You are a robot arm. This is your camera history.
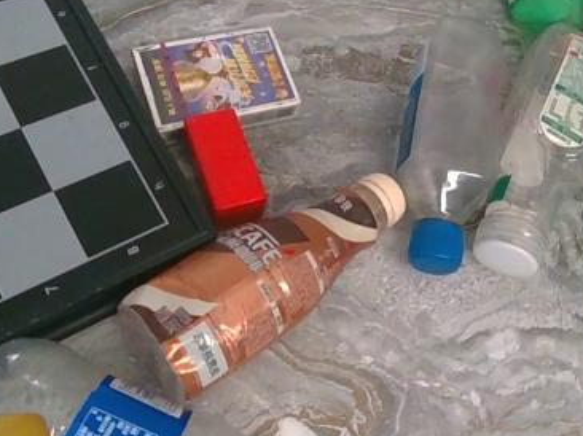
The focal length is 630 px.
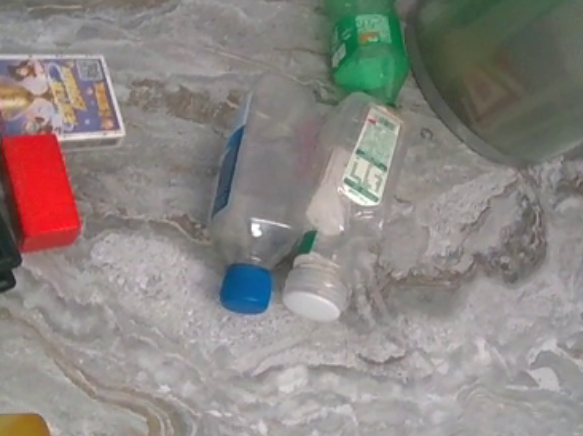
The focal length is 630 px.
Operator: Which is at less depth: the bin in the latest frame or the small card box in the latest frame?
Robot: the small card box
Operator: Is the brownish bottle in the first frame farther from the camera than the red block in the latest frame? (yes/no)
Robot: no
